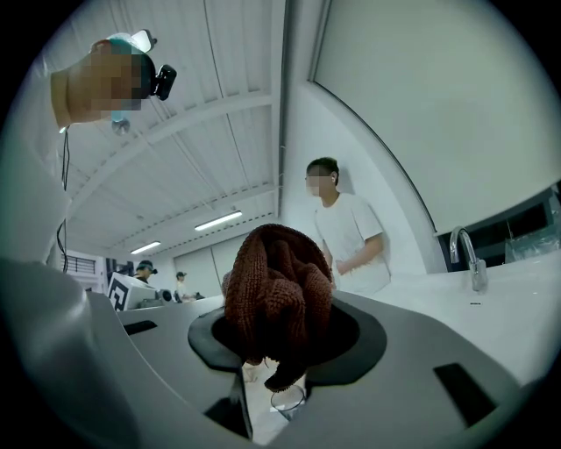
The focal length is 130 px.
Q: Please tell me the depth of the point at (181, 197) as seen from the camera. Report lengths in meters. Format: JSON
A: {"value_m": 2.20}
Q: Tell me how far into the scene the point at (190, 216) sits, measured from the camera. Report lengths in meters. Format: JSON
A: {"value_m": 2.63}
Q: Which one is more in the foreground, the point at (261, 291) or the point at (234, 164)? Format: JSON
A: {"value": "point at (261, 291)"}
